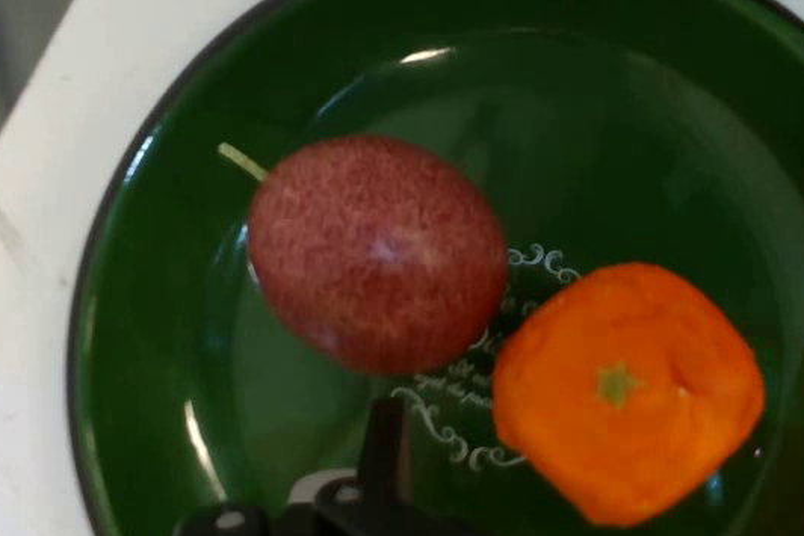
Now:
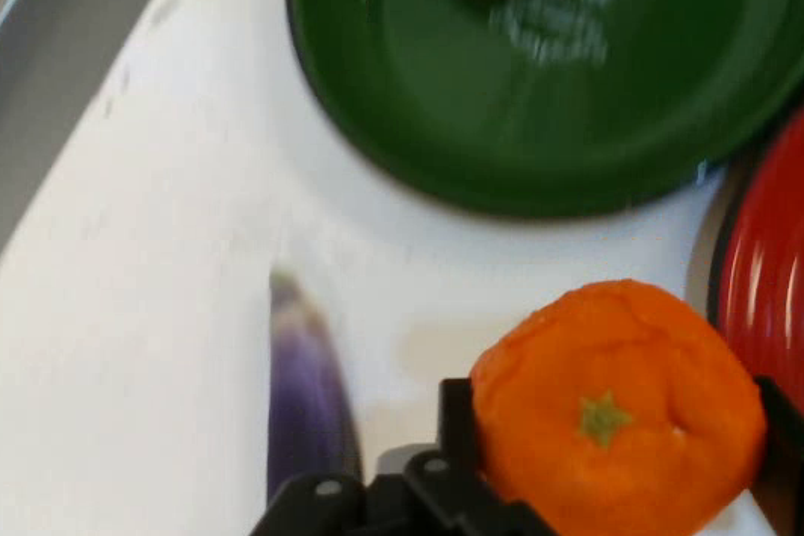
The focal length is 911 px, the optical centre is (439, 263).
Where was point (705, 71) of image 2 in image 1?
[736, 505]
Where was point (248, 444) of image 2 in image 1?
out of view
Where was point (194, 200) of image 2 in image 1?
out of view
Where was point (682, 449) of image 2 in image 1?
moved
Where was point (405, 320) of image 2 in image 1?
out of view
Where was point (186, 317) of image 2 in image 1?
out of view
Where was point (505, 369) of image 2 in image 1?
moved
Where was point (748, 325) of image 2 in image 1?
out of view
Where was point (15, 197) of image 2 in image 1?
out of view
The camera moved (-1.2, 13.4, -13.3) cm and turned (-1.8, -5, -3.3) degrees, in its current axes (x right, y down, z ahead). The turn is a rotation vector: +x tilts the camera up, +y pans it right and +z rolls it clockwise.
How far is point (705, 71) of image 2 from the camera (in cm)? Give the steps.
Match in image 1: (736, 505)
Lens distortion: small
With the camera's turn undone = (736, 505) rotated by (1.8, 5, 3.3) degrees = (810, 501)
Parallax in y = 501 - 71 = 430 px
Pixels from centre = 501 - 263 = 238 px
Depth = (focal length * move down - pixels from centre * move ahead) / parallax = (911 * 13.4 - 238 * (-13.3)) / 430 = (12207.4 - (-3165.4)) / 430 = 15372.8 / 430 = 35.8 cm
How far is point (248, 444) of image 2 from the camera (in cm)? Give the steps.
Match in image 1: out of view, so can't triangulate
Depth by eye: about 39.2 cm
